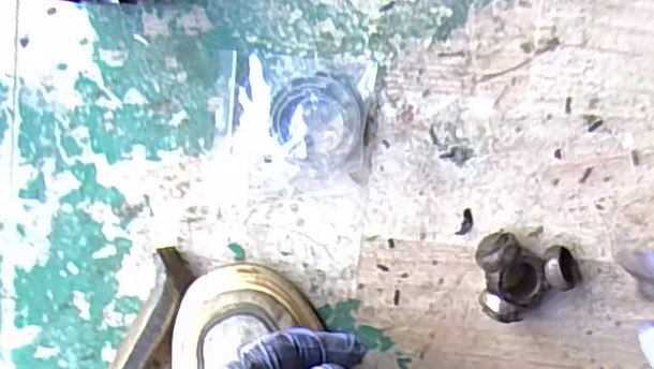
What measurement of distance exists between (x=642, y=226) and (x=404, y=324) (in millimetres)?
181

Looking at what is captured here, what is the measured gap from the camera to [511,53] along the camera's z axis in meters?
0.47

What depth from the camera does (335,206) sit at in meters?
0.49

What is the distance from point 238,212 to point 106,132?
108 mm

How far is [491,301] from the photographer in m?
0.47

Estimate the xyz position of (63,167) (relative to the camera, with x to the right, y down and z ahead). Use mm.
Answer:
(-187, -12, 491)

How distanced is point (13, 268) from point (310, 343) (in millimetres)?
242

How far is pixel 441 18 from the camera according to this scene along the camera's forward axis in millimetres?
469

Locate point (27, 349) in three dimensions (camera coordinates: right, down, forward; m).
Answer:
(-0.221, 0.121, 0.511)

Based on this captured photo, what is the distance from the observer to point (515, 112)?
18.77 inches

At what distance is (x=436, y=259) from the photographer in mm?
492

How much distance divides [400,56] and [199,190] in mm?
169

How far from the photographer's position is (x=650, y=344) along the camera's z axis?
1.357 ft

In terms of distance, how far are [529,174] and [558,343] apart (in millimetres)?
124

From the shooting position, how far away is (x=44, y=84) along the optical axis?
1.589ft

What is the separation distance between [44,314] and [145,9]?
23.3 centimetres

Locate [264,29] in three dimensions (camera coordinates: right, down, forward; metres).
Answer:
(-0.043, -0.106, 0.473)

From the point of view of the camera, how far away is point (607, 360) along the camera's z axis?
49.1 centimetres
